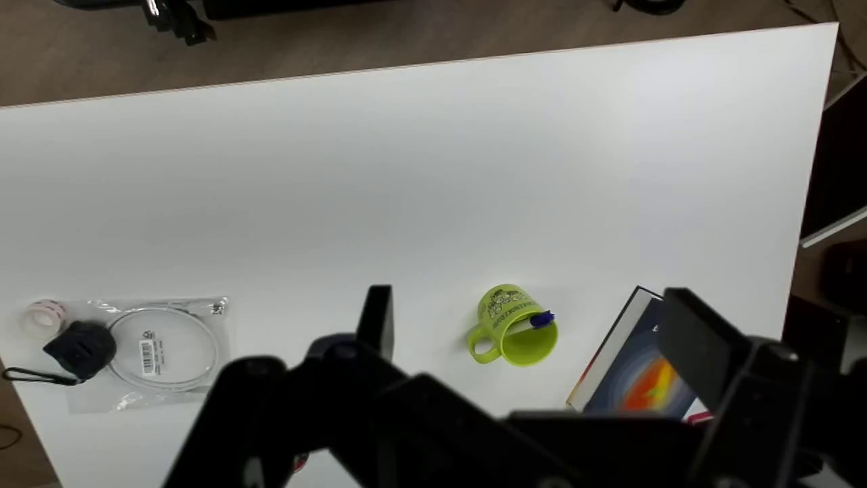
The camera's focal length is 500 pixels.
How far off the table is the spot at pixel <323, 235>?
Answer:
roughly 0.0cm
